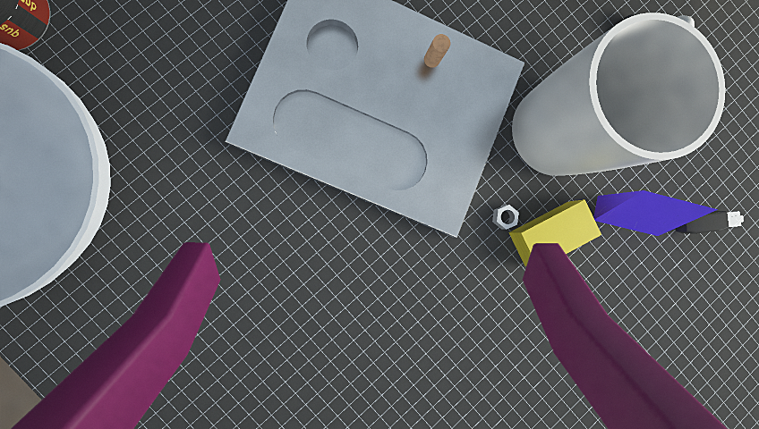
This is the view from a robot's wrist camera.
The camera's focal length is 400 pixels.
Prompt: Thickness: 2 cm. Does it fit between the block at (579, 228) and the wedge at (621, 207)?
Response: no

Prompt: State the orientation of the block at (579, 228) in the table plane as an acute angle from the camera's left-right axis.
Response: 26°

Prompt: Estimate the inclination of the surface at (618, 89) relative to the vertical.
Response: 3°

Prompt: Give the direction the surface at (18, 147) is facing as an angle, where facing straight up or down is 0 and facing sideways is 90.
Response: 0°

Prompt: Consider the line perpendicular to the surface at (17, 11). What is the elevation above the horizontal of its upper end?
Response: 0°

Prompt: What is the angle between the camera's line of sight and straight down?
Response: 7°

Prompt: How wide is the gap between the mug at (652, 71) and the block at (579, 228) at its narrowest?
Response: 2 cm

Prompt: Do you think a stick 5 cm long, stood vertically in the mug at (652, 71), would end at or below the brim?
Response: yes

